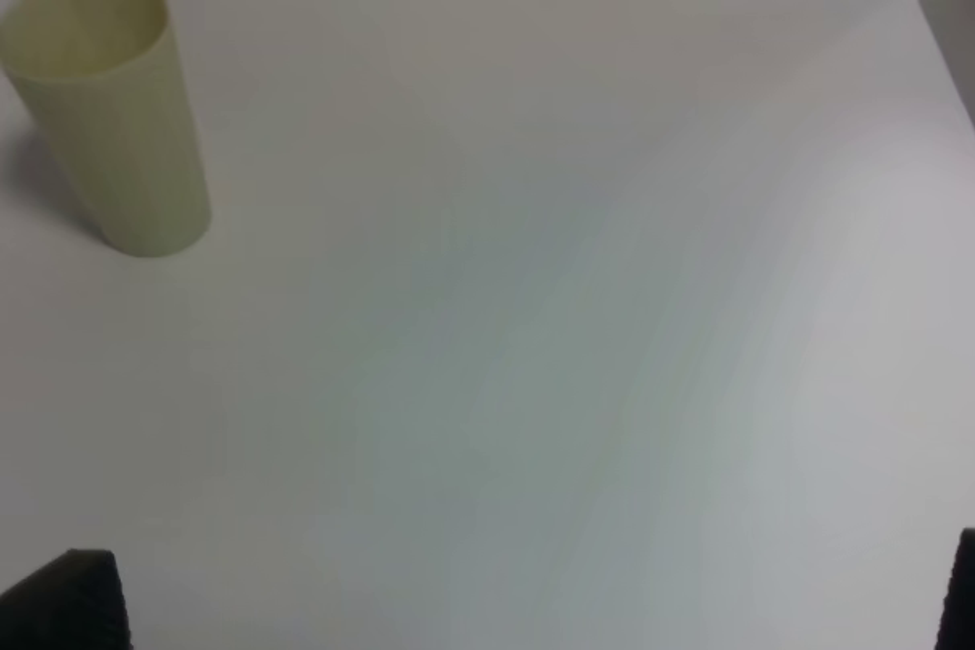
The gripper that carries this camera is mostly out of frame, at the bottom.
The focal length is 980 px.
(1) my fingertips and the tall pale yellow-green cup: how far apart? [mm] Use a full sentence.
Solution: The tall pale yellow-green cup is located 349 mm from the end effector's fingertips.
